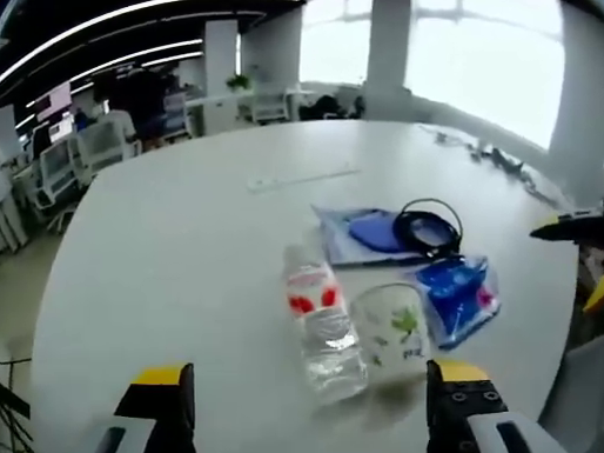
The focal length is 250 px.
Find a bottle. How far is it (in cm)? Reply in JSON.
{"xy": [329, 340], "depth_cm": 18.8}
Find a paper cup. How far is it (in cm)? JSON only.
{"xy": [387, 313], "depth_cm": 19.2}
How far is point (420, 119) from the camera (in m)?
2.181
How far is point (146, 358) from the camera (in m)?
0.206
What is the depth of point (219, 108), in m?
2.478
